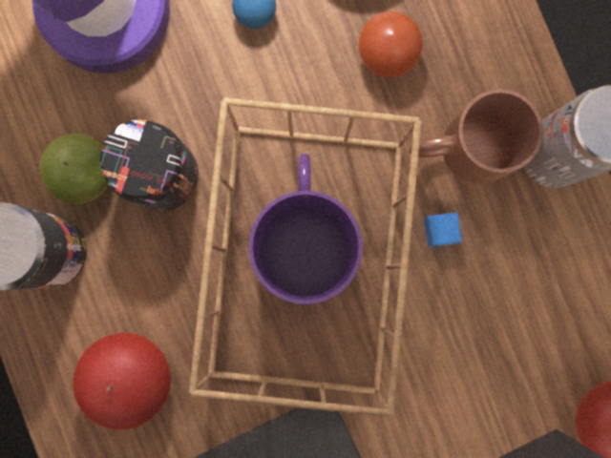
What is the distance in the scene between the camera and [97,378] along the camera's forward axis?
61.9 centimetres

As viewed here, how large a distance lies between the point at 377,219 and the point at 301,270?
8.3cm

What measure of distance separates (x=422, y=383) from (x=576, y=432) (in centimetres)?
14.4

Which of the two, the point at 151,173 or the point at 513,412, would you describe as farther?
the point at 513,412

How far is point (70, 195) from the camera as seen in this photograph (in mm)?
655

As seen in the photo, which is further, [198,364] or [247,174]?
[247,174]

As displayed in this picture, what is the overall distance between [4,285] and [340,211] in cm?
26.1

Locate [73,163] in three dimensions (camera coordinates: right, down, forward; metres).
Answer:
(-0.194, -0.055, 0.647)

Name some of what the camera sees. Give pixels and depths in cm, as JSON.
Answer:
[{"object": "jar", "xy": [149, 165], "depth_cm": 60.4}, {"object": "cube", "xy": [442, 229], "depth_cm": 67.3}]

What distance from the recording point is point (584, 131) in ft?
1.845

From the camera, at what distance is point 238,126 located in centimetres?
68.7

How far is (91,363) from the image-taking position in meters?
0.625

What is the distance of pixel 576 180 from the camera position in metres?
0.647

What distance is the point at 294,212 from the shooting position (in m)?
0.697

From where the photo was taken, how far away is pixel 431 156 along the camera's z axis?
26.84 inches

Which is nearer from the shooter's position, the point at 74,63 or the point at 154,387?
the point at 154,387

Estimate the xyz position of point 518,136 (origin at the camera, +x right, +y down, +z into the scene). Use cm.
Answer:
(19.0, -8.2, 68.6)
